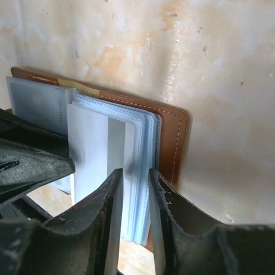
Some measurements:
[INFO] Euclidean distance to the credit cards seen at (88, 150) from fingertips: 0.04 m
